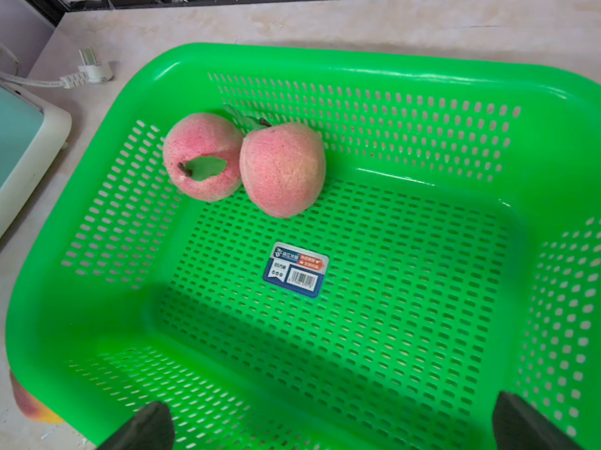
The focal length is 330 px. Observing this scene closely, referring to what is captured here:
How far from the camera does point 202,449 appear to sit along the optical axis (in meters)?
0.196

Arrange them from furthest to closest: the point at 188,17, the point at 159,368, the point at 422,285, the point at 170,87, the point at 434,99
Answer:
the point at 188,17 > the point at 170,87 > the point at 159,368 > the point at 422,285 > the point at 434,99

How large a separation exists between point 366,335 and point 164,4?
1.849 feet

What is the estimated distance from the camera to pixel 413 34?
13.29 inches

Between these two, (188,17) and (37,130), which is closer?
(37,130)

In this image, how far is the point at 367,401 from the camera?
24.0 centimetres

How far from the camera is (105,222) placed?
30.0 centimetres

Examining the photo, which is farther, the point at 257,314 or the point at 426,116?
the point at 257,314

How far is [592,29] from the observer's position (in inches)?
10.53

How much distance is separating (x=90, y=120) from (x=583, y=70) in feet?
1.865

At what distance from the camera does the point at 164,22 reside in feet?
1.660

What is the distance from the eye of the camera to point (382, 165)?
289 mm

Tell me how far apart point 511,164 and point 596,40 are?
15.4cm

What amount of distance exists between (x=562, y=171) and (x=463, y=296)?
0.102 metres

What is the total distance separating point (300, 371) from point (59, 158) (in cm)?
42.7

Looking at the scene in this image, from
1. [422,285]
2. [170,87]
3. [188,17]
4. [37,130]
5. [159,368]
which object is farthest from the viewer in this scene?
[188,17]

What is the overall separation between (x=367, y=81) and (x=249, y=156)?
10.5 centimetres

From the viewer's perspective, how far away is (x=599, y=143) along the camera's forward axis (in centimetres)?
16.1

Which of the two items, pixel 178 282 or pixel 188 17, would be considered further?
pixel 188 17

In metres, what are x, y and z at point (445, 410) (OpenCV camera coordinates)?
(0.101, 0.120, 0.220)

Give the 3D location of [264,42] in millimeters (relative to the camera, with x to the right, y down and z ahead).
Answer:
(-42, -209, 417)

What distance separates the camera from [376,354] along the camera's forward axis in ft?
0.811

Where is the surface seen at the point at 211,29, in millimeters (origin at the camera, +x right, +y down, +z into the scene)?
(-117, -244, 463)
